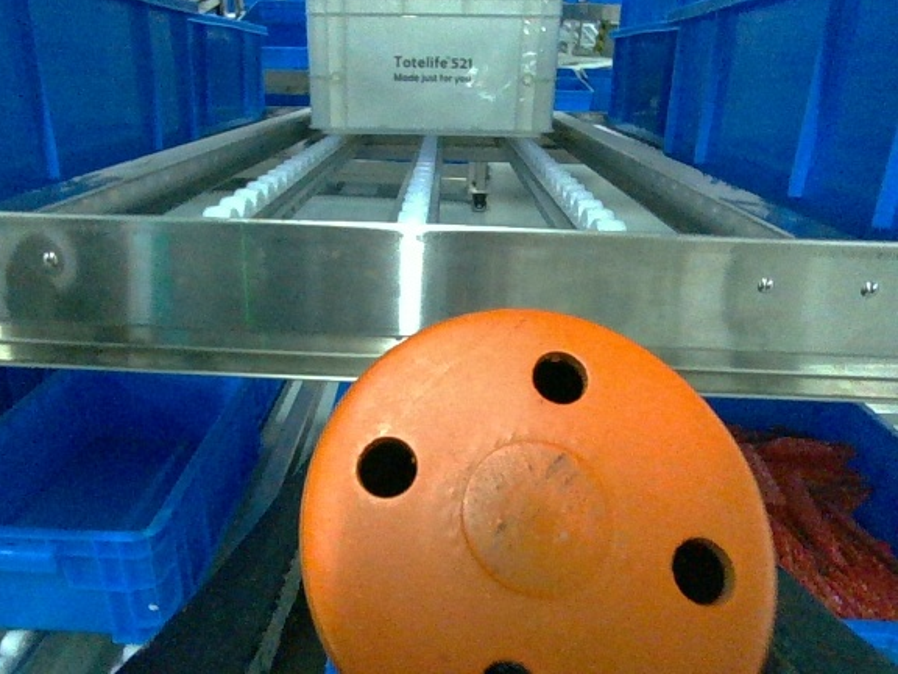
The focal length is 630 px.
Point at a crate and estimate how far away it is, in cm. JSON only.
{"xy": [441, 56], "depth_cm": 93.4}
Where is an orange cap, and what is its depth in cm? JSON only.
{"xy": [529, 503], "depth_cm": 6.4}
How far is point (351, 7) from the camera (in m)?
0.91
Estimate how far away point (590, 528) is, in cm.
6.4
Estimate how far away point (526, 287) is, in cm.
34.5
